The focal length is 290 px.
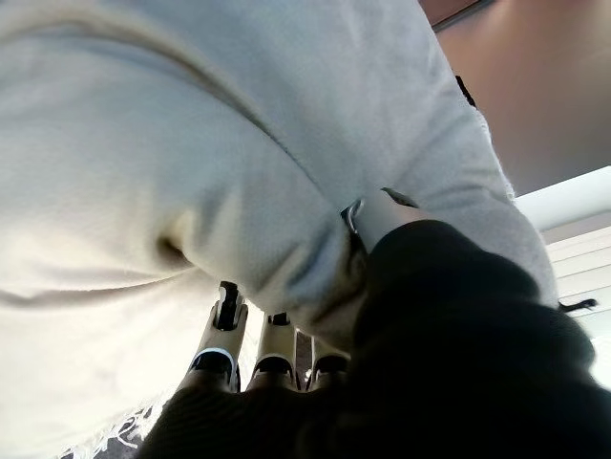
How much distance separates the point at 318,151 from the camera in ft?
0.29

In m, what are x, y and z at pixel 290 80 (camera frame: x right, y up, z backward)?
(-0.002, 0.046, -0.088)

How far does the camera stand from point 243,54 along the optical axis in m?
0.08

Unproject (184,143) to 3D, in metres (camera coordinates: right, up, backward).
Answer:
(-0.028, 0.022, -0.073)

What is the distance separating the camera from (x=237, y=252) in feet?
0.24

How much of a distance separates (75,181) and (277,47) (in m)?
0.07

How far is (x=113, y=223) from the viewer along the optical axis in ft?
0.24

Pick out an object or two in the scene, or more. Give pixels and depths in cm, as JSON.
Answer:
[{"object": "cushion", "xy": [191, 143], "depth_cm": 7.3}]

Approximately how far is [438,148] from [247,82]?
6.6cm

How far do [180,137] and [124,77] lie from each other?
0.02 meters

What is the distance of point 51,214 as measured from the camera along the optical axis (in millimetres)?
73

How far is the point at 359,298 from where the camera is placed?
7.7 centimetres

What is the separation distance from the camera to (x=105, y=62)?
7.6cm

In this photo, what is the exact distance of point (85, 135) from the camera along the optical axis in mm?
72

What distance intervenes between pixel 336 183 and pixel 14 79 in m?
0.09
